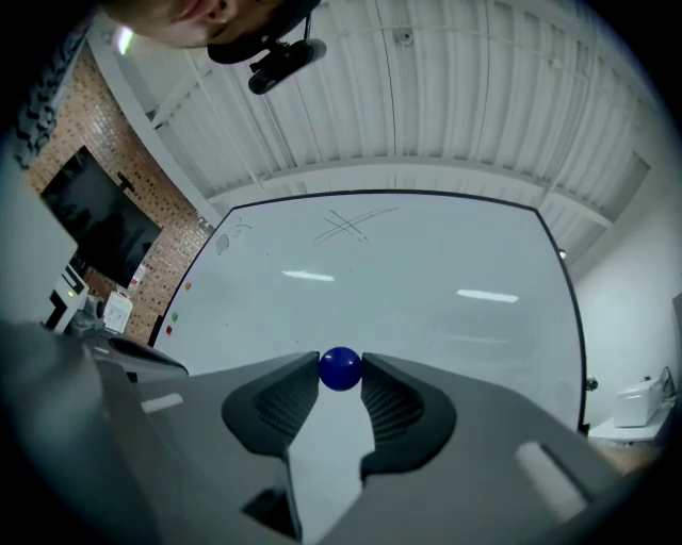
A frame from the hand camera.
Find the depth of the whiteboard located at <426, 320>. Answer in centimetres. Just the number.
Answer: 24.2
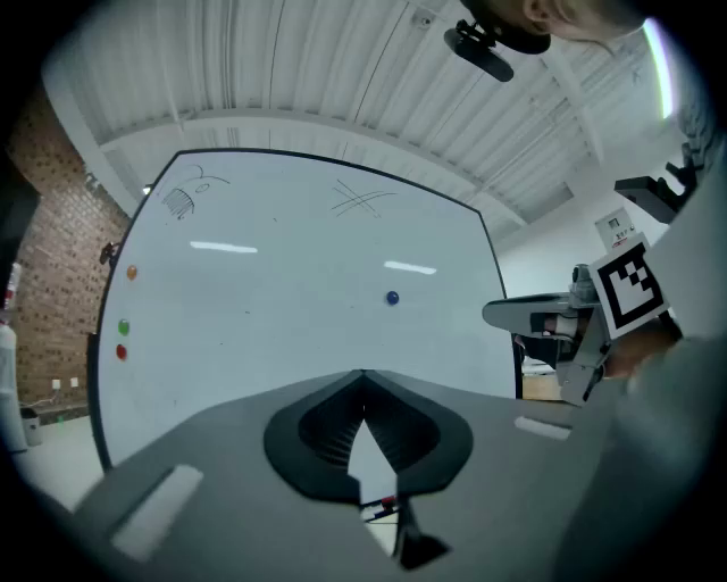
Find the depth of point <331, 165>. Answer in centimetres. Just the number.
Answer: 45.1
